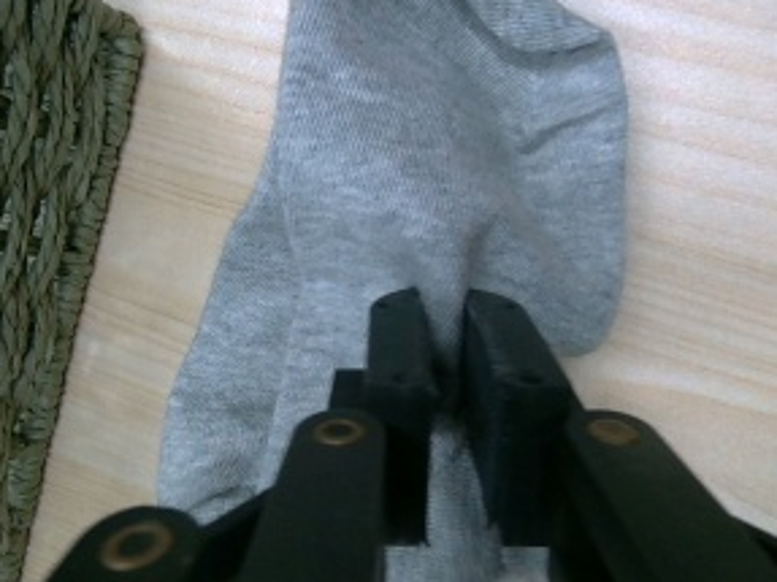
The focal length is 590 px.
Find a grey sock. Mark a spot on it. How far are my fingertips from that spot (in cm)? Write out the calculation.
Where the fingertips would meet: pixel (435, 337), depth ≈ 11.2 cm
Grey sock: pixel (423, 201), depth ≈ 9.7 cm
Forward = object depth - fingertip depth = 9.7 - 11.2 = -1.5 cm
Right of the fingertips ≈ -0.3 cm
Down from the fingertips ≈ -2.3 cm
Total distance = √(forward² + right² + down²) = √((-1.5)² + (-0.3)² + (-2.3)²) = 2.8 cm
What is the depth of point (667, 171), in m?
0.128
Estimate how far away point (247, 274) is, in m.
0.133
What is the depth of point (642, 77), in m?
0.127
